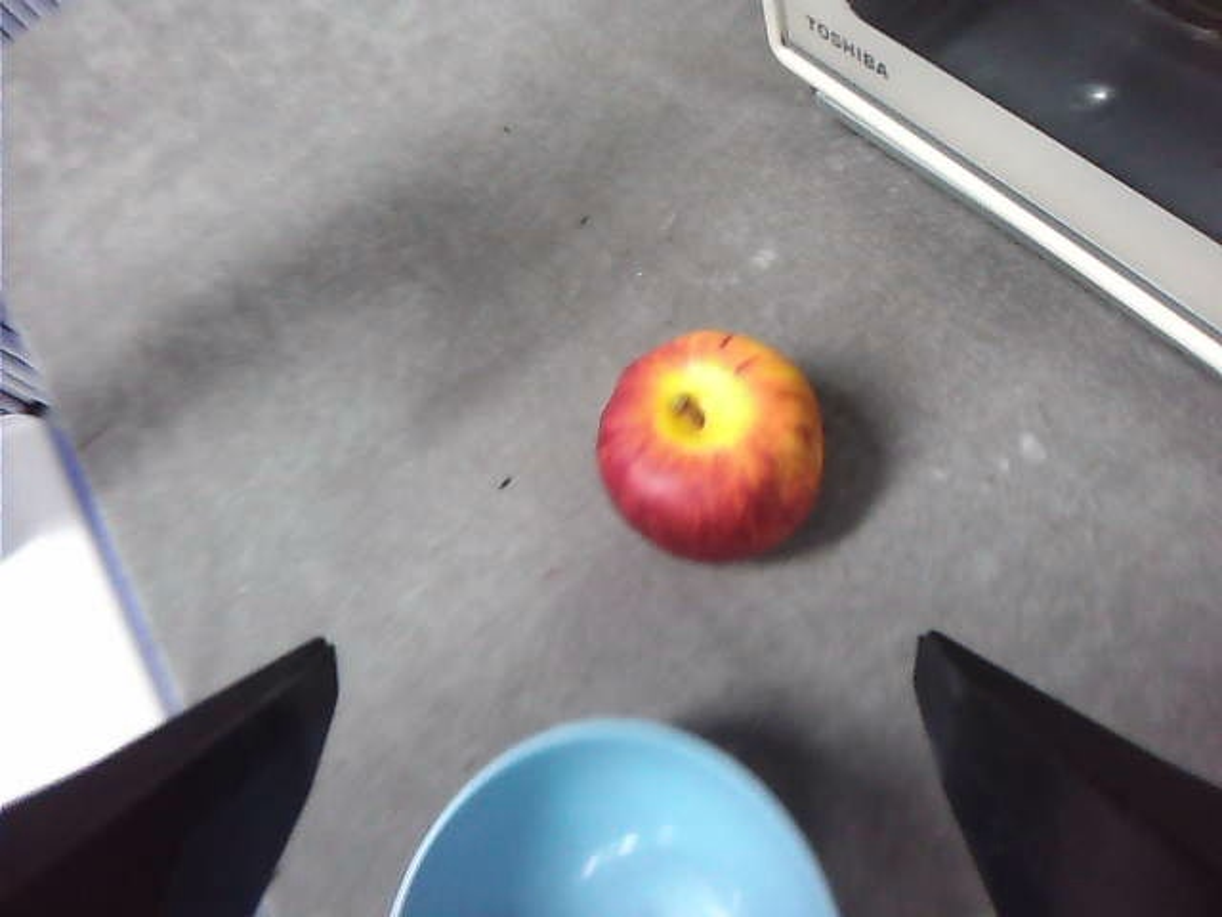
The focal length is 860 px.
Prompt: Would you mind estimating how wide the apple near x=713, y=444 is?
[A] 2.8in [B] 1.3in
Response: [A] 2.8in

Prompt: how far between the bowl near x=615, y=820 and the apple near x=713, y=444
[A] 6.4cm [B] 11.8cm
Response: [B] 11.8cm

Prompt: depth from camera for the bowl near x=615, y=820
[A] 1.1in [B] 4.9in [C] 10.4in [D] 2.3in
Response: [C] 10.4in

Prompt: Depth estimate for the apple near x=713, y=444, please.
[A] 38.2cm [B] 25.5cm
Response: [B] 25.5cm

